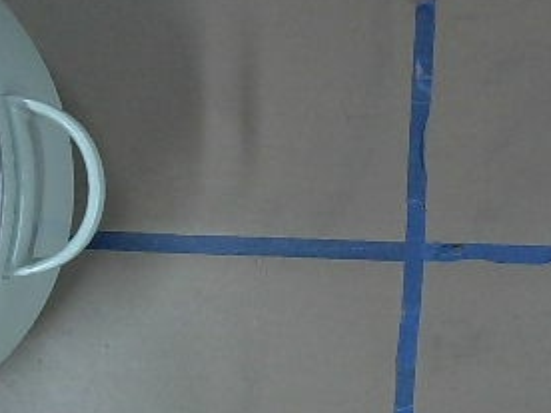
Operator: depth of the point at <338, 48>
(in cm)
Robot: 49 centimetres
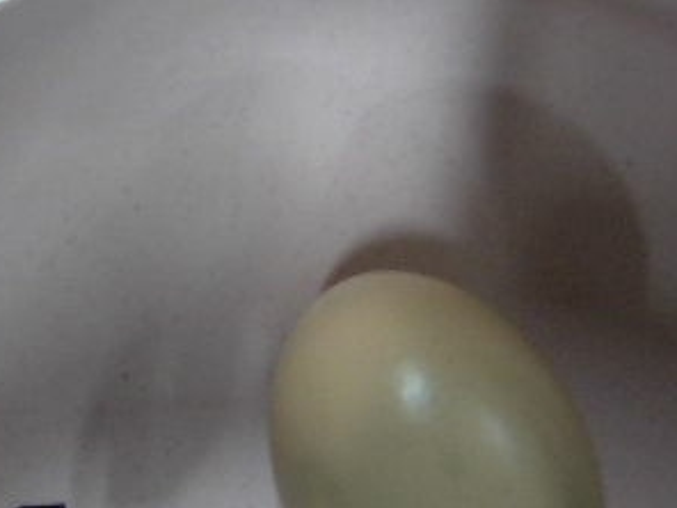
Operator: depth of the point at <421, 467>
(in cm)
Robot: 14 centimetres
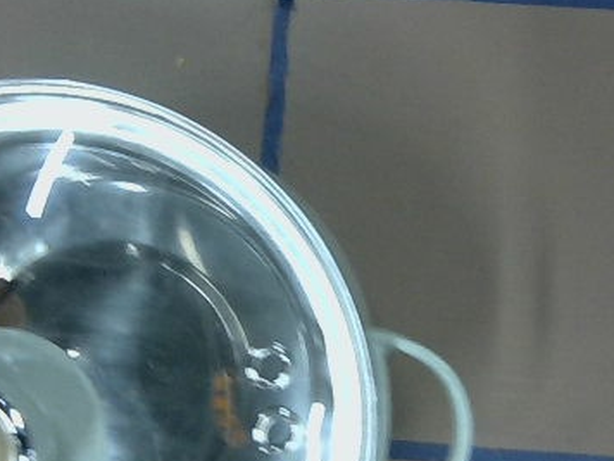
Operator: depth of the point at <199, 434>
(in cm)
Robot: 37 centimetres
